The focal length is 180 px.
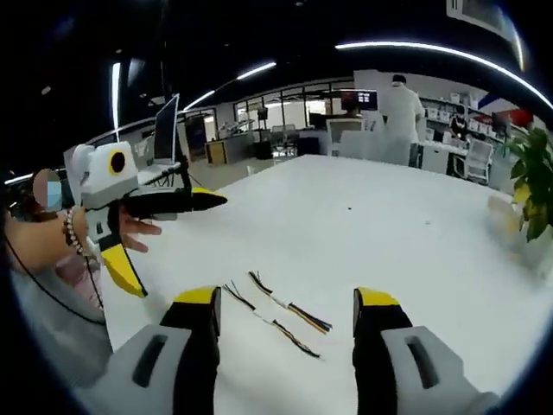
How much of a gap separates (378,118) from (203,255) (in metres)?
3.639

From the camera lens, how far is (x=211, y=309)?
3.10 inches

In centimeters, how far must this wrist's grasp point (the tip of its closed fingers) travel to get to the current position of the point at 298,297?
13.0

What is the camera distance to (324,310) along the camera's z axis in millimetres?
213

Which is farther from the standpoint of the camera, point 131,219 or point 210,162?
point 210,162

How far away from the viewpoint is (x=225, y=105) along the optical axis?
541.5 centimetres

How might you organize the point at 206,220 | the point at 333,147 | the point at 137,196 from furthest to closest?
the point at 333,147, the point at 206,220, the point at 137,196

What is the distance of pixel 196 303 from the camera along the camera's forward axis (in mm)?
81

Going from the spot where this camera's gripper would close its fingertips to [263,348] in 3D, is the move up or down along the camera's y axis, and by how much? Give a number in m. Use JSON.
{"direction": "down", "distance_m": 0.108}

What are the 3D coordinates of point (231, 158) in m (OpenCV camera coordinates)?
(-1.449, -1.461, 4.830)

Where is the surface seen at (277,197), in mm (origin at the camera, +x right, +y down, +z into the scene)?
(-16, -41, 562)

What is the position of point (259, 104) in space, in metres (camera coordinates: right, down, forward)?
(-0.773, -3.533, 5.292)

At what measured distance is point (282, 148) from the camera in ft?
17.076

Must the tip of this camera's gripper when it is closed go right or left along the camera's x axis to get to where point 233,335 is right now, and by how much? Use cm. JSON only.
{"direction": "left", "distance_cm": 7.5}

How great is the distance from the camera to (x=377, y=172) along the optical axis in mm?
704

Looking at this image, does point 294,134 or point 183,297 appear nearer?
point 183,297

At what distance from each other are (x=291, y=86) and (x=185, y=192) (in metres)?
5.982

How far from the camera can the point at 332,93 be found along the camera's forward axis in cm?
454.2

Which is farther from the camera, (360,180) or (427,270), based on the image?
(360,180)

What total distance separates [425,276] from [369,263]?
4.21 inches

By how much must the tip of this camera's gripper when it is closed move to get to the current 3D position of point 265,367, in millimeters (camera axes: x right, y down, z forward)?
(-31, 121, 21)

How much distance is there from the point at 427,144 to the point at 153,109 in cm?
695.9

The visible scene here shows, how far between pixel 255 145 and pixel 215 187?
7.248ft

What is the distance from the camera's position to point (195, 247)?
0.367 m

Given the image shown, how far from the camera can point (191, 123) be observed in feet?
16.428

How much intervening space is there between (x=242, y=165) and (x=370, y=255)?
178.02 inches

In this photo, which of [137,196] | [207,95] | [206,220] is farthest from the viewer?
[207,95]
